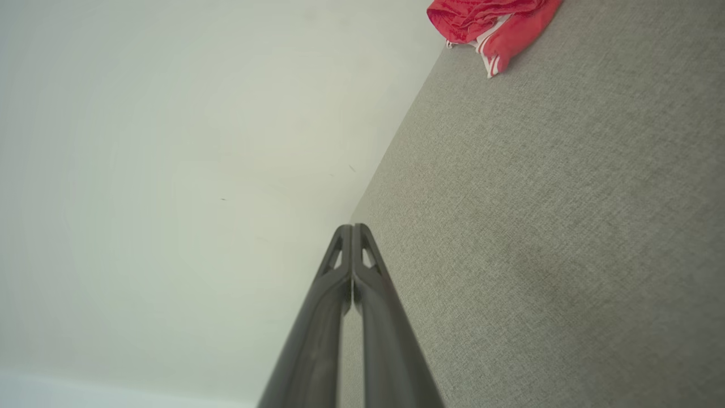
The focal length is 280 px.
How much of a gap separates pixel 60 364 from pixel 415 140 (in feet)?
3.633

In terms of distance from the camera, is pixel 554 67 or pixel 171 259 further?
pixel 171 259

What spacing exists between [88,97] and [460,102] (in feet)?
2.208

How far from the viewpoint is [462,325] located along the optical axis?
19.6 cm

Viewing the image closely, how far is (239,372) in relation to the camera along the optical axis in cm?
96.2

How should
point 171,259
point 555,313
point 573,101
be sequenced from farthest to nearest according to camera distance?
point 171,259 > point 573,101 > point 555,313

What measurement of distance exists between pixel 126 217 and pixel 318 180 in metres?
0.466

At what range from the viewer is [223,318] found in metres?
0.828

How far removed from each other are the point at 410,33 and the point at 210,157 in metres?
0.468

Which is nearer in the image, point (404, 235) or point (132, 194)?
point (404, 235)

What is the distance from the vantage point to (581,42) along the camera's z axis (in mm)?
178

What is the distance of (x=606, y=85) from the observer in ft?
0.509

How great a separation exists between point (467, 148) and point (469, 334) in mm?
167

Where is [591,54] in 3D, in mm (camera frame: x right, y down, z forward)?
(147, -109, 169)

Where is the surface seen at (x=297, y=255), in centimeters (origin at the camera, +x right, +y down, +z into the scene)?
(-17.0, 7.9, 73.3)

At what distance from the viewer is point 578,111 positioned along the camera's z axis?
0.166m

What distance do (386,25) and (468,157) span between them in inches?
15.09

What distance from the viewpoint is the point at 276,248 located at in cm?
71.7

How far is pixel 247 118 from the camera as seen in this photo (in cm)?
55.3

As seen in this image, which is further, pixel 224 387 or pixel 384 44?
pixel 224 387

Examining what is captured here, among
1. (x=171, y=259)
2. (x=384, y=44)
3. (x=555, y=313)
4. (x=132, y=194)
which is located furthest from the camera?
(x=171, y=259)

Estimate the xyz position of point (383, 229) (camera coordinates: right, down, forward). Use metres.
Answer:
(0.030, 0.005, 0.383)

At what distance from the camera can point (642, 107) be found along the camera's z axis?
0.442ft
